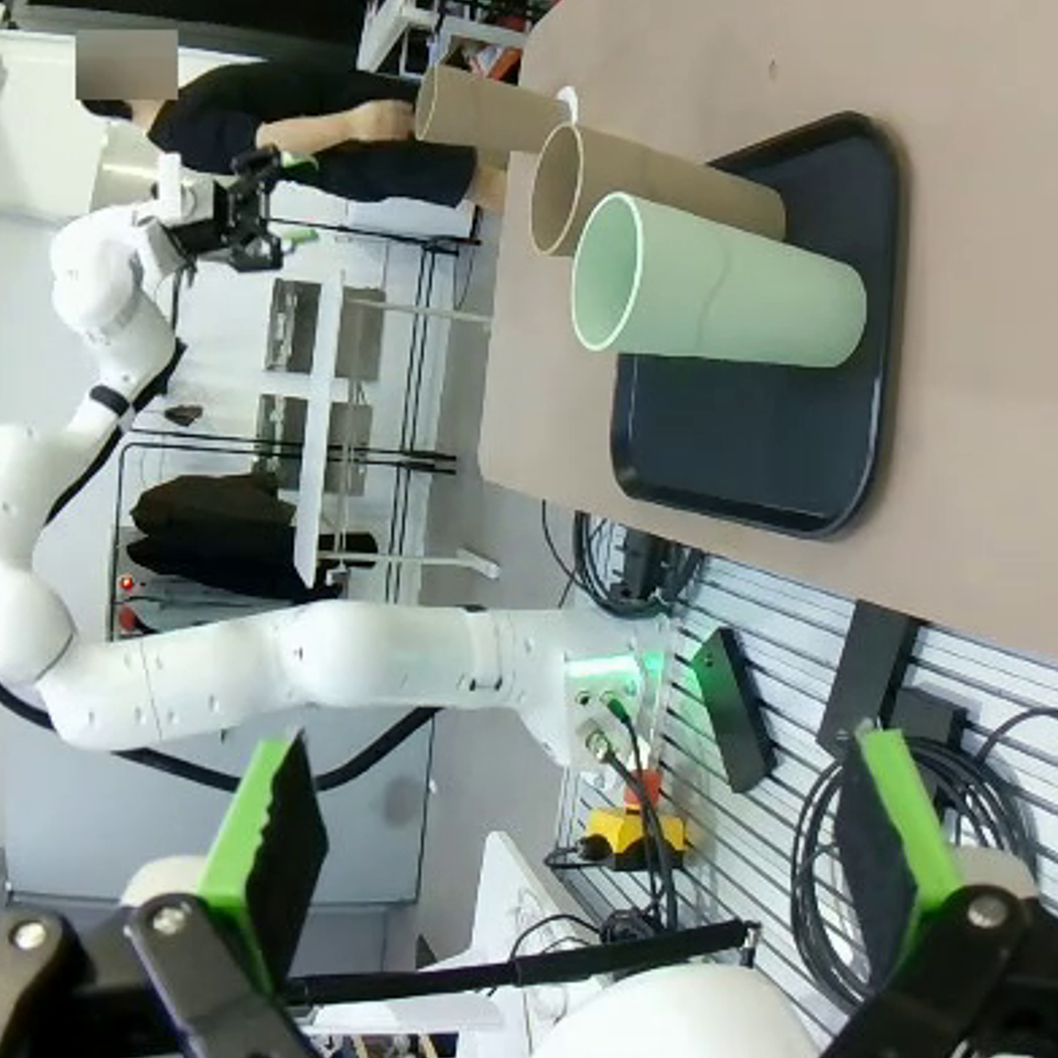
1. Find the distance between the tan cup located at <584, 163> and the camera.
approximately 55.6 cm
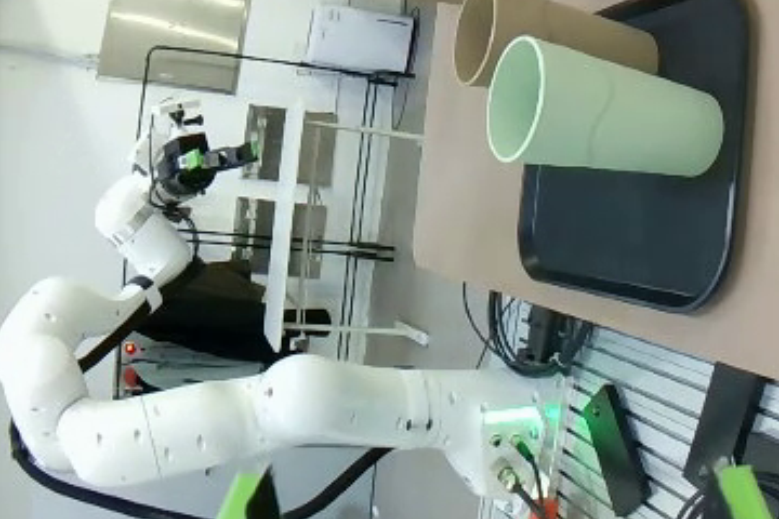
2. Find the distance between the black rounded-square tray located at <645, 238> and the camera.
approximately 62.9 cm
